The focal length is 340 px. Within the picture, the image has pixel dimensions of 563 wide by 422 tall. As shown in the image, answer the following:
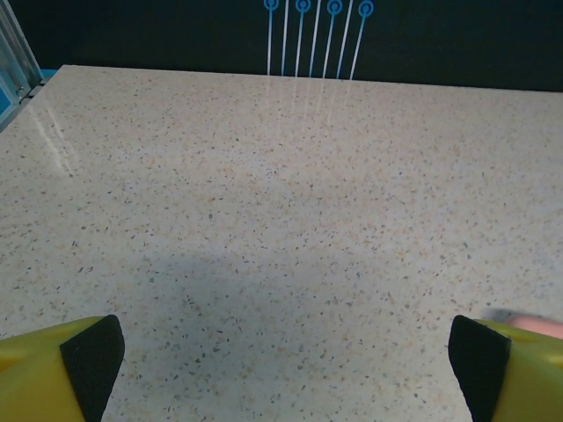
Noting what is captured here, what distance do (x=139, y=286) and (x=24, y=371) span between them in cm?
18.0

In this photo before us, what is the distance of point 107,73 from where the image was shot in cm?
42.9

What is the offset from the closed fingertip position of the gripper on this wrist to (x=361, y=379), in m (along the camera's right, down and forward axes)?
(0.048, 0.068, 0.113)

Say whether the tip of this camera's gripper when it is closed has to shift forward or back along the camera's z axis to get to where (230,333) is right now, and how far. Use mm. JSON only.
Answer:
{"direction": "forward", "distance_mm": 127}

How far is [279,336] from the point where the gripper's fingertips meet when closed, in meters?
0.136

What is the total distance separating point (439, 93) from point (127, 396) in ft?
1.538

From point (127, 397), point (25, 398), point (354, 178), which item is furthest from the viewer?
point (354, 178)

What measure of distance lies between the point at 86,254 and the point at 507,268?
323 millimetres

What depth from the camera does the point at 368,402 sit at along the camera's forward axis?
0.650ft

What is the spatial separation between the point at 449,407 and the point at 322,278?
109 millimetres

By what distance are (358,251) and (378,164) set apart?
11.2 centimetres

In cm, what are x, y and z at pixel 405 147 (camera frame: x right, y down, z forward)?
(13.3, -6.7, 36.4)

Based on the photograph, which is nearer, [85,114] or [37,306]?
[37,306]

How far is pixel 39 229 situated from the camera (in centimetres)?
26.4

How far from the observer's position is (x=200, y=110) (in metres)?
0.386

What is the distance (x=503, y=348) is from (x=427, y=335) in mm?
172

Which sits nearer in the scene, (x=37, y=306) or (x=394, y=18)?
(x=37, y=306)

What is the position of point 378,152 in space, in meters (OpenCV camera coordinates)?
(0.101, -0.060, 0.355)

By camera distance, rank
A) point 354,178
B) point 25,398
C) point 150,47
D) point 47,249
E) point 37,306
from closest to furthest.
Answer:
point 25,398 < point 37,306 < point 47,249 < point 354,178 < point 150,47

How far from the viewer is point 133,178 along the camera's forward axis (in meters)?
0.308

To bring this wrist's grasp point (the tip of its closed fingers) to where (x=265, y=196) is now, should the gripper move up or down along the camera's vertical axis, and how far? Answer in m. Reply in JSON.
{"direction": "up", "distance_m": 0.047}

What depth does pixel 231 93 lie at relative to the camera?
0.414m

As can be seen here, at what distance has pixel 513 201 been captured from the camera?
0.318 meters

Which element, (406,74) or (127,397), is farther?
(406,74)

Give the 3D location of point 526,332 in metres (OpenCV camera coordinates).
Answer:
(0.057, 0.028, 0.079)

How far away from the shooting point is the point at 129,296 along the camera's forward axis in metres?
0.233

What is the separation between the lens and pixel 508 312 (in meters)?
0.242
